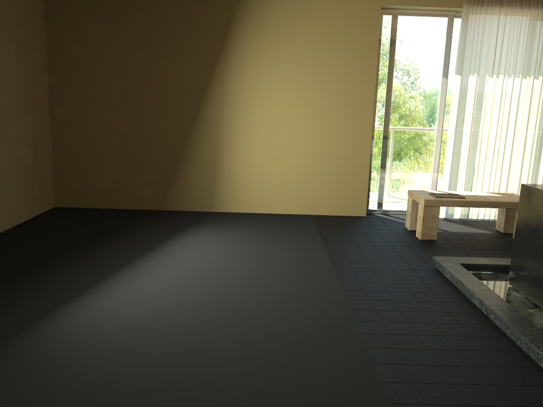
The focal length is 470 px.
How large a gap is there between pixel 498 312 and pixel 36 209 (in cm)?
442

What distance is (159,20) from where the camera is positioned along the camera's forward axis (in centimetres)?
501

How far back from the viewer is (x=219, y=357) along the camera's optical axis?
2.29 metres

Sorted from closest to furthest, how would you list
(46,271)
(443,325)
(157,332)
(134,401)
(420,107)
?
(134,401) → (157,332) → (443,325) → (46,271) → (420,107)

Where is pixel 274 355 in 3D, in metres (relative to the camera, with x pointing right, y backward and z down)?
(0.02, -2.33, 0.79)

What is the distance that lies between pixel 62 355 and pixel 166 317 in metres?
0.60

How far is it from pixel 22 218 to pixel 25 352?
275cm

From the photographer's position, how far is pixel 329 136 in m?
5.26

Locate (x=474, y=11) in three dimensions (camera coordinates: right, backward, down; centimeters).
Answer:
(216, -500, -197)

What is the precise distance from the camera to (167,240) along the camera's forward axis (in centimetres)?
421

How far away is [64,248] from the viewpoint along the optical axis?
3.89 meters

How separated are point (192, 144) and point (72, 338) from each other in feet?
10.3

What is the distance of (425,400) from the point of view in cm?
201

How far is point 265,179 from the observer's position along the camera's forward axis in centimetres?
535

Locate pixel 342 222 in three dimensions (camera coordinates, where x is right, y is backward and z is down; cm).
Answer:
(78, -512, 28)

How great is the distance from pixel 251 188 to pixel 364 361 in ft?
10.7

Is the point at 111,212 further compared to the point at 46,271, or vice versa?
the point at 111,212

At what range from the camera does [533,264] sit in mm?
3054

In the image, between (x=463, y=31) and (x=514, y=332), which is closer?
(x=514, y=332)

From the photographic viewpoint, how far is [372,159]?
216 inches

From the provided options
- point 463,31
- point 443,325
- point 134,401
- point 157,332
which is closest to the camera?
point 134,401

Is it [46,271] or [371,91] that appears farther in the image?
[371,91]

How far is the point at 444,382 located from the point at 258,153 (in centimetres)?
354
